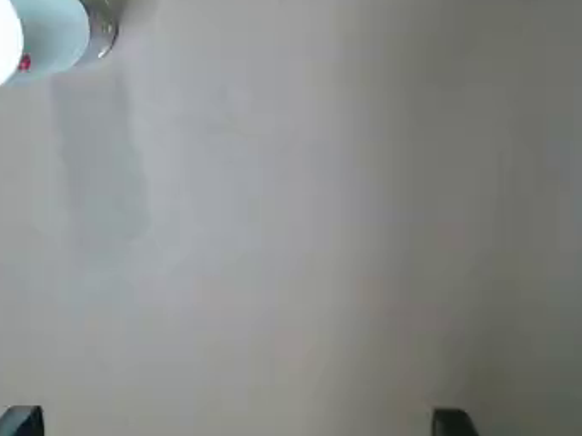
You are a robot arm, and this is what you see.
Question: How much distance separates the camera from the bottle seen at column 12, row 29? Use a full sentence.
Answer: The range from the camera to the bottle seen at column 12, row 29 is 0.337 m.

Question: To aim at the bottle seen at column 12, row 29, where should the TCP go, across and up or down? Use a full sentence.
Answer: Pointing the fingers straight at the bottle seen at column 12, row 29 calls for a shift of 0.131 m left and 0.117 m up.

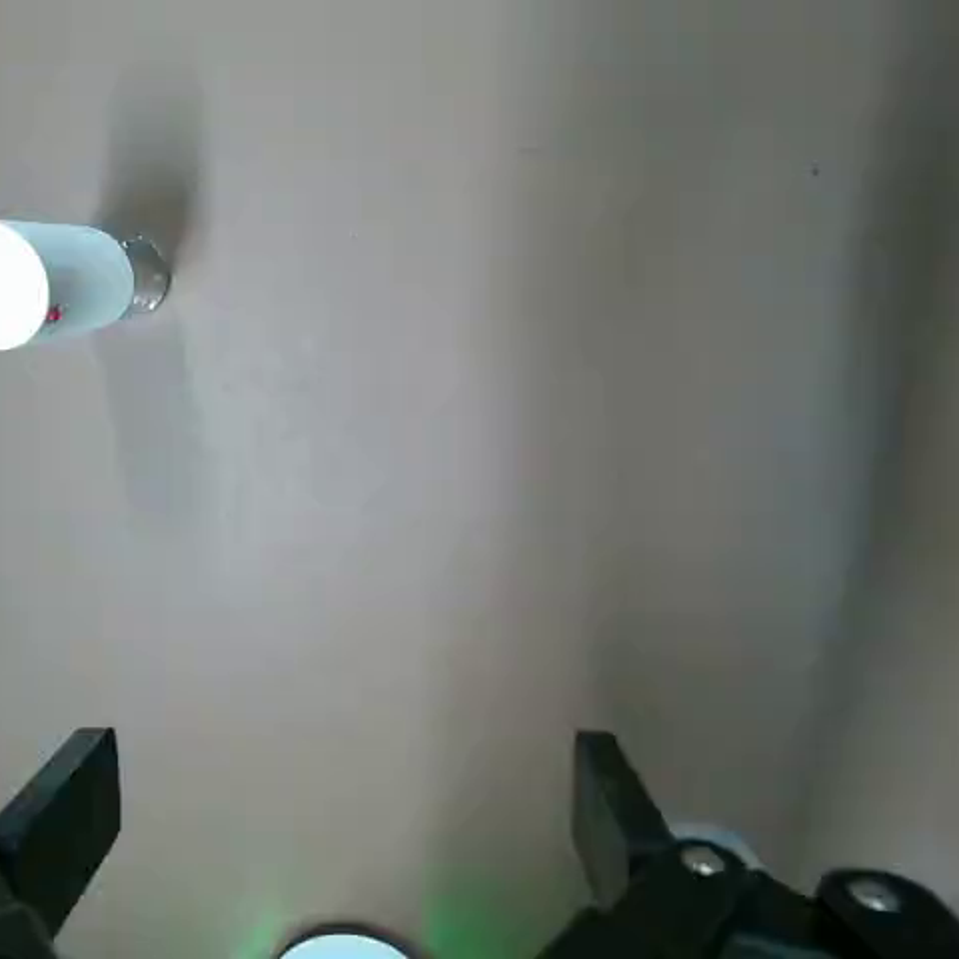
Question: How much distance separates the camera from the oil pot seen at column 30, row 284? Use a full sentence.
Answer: The range from the camera to the oil pot is 0.357 m.

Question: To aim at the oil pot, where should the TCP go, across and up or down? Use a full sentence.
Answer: Pointing the fingers straight at the oil pot calls for a shift of 0.163 m left and 0.120 m up.

